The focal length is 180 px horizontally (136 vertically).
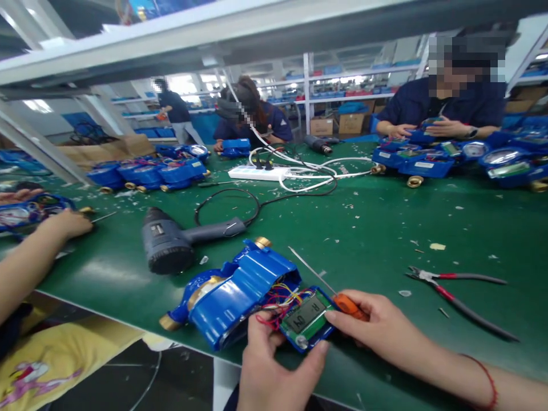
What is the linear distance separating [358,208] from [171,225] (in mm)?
441

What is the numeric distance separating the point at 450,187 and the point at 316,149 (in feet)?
1.902

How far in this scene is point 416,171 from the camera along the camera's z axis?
48.5cm

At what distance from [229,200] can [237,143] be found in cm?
53.9

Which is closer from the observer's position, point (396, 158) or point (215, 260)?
point (215, 260)

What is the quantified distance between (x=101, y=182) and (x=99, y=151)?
16.0cm

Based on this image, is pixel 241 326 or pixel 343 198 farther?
pixel 343 198

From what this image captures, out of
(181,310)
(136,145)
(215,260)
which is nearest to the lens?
(181,310)

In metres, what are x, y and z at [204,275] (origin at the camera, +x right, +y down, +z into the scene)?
(-0.098, 0.133, 0.266)

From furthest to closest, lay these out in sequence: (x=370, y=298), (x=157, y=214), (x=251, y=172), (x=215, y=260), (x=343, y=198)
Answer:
(x=251, y=172) → (x=343, y=198) → (x=157, y=214) → (x=215, y=260) → (x=370, y=298)

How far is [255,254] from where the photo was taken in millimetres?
245

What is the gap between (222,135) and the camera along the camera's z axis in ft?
4.067

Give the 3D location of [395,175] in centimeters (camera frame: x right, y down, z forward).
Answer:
(42.2, -14.0, 60.2)

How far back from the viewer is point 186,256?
1.104ft

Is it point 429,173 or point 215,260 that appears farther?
point 429,173

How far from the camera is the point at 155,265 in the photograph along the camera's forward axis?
311mm

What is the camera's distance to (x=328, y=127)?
399.9cm

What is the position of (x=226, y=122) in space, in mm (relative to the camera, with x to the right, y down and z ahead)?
(-290, -690, 1163)

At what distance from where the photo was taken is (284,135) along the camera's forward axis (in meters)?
1.144

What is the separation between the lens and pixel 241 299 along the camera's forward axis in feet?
0.677

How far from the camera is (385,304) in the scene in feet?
0.625

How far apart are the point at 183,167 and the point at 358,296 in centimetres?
68.0

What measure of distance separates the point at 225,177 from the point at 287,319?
0.691 m
